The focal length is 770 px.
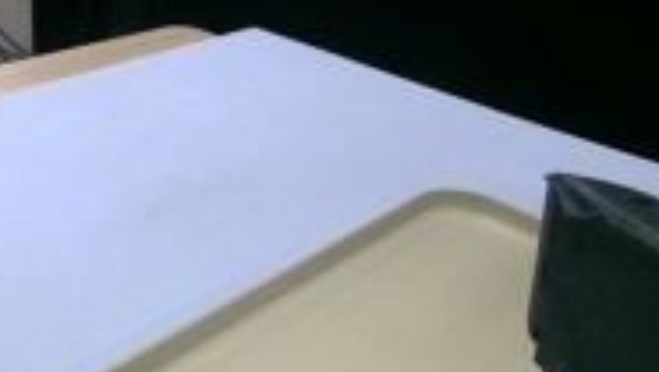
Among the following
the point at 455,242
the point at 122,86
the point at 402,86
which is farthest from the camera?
the point at 402,86

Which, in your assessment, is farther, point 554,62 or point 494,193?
point 554,62

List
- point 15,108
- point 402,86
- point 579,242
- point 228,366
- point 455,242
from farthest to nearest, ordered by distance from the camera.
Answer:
1. point 402,86
2. point 15,108
3. point 455,242
4. point 228,366
5. point 579,242

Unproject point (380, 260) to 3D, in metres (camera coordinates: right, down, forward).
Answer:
(0.025, 0.038, 0.411)

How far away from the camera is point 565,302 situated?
10.0cm

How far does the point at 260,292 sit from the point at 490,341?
0.11 metres

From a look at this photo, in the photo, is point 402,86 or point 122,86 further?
point 402,86

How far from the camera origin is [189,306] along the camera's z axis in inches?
13.95

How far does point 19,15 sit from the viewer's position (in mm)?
1999

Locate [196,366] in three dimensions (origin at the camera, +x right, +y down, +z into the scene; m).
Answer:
(-0.055, 0.074, 0.314)

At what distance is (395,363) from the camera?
341mm

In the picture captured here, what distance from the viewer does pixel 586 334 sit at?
0.318 ft

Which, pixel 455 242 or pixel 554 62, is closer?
pixel 455 242

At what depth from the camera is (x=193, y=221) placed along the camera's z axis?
0.42 metres

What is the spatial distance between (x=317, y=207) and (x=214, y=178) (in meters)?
0.07

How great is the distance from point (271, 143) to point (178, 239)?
143 mm

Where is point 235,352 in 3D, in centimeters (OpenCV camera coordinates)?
(-4.0, 7.1, 32.7)

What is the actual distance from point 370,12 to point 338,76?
0.49 m

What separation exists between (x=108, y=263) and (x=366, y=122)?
27.2cm

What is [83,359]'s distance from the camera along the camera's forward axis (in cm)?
30.9

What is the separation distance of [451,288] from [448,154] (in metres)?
0.18

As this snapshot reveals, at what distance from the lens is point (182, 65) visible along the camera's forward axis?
2.103ft

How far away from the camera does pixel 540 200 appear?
0.51 metres
